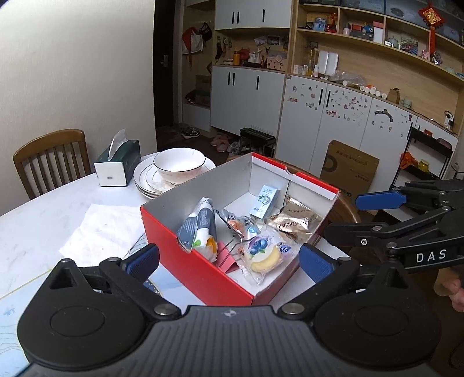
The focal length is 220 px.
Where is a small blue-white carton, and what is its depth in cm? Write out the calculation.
Pixel: (265, 201)
Opposite edges: (256, 198), (273, 206)
Apparent size = √((273 − 256)² + (206 − 198)²) = 19 px
Actual size ≈ 3.9 cm
Depth = focal length × actual size ÷ apparent size = 220 × 3.9 ÷ 19 = 45.2 cm
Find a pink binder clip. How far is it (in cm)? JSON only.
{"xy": [224, 256], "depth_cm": 34.4}
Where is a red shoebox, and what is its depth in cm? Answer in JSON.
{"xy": [200, 269], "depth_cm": 24.7}
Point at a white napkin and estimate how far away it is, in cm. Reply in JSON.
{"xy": [104, 232], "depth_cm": 38.3}
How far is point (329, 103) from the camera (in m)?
1.596
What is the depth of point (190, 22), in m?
2.316
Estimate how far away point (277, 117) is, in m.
2.013
